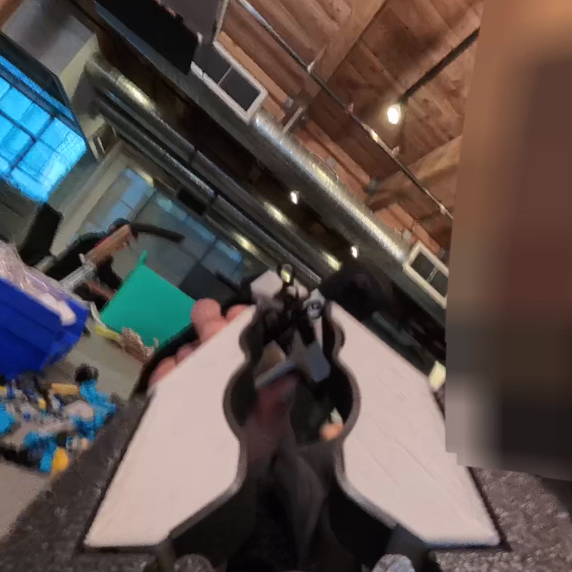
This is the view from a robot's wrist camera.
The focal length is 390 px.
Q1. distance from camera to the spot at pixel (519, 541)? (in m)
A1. Roughly 0.055 m

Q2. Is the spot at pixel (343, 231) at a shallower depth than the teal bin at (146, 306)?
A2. No

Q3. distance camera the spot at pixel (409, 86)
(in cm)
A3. Roughly 352.3 cm

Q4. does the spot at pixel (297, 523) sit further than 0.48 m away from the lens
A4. No

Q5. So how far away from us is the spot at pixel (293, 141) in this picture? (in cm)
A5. Roughly 396.6 cm

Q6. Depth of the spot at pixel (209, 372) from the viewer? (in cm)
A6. Roughly 9.8 cm

